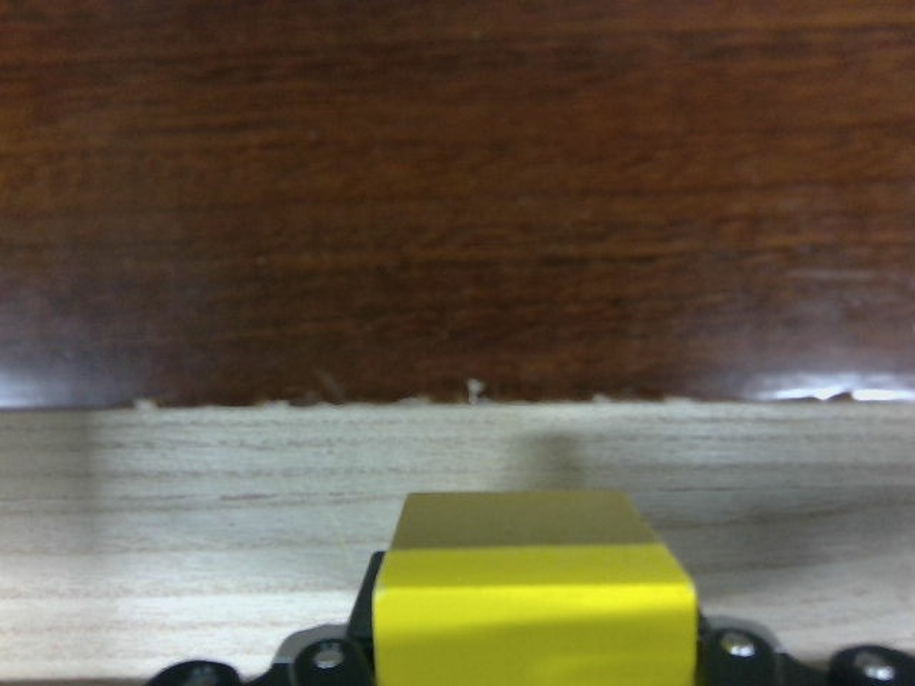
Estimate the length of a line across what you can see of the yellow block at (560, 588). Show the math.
True size: about 5.0 cm
Endpoints: (375, 588), (692, 588)
Size in the image = 692 - 375 = 317 px
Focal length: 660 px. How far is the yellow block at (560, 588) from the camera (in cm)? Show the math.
Depth = focal length * true size / size in the image = 660 * 5.0 / 317 = 10.4 cm
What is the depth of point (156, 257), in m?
0.09
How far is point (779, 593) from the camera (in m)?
0.18
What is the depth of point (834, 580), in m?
0.18
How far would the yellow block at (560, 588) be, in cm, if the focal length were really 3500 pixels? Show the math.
Depth = focal length * true size / size in the image = 3500 * 5.0 / 317 = 55.2 cm
